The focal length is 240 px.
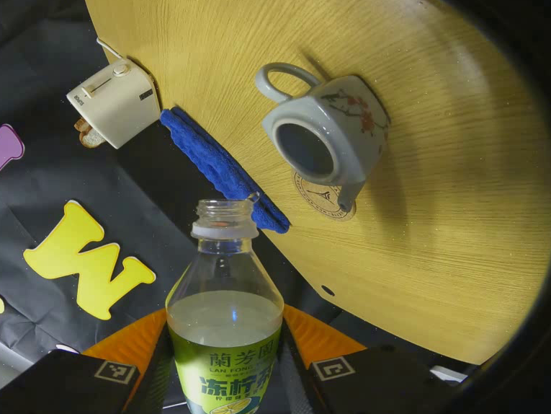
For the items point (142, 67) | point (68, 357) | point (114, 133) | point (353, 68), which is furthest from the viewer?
point (114, 133)

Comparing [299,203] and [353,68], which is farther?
[299,203]

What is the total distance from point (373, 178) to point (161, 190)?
51.1 cm

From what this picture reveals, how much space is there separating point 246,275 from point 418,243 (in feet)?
0.606

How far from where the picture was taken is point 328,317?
80.4 cm

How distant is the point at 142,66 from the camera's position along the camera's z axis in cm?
30.7

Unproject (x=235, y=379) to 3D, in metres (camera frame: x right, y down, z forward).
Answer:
(-0.013, 0.097, 0.083)

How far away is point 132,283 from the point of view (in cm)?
52.0

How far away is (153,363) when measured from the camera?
6.1cm

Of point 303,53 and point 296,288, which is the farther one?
point 296,288

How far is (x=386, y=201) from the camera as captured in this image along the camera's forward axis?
19.5cm

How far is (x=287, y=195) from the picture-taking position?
352mm

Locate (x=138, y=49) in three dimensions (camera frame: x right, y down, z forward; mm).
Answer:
(-207, -314, 252)

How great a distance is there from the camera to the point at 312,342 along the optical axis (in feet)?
0.290

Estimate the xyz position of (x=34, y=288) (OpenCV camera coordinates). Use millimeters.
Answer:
(-733, 303, 372)

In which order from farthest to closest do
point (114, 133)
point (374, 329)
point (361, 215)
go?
point (374, 329), point (114, 133), point (361, 215)

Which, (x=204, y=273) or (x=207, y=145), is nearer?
(x=204, y=273)

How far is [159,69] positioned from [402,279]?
0.507 metres

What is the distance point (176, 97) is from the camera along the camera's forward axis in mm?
338

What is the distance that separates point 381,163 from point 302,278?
2.164 feet

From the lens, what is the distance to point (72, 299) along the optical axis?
43.7 centimetres

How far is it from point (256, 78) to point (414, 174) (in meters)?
0.128

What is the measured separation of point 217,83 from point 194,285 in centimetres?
24.6
